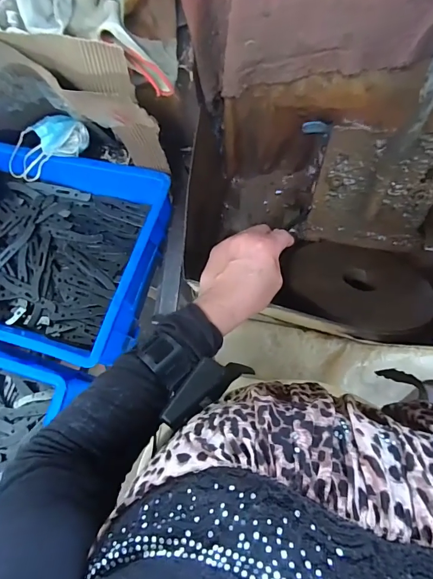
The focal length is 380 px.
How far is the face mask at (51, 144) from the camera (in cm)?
57.8
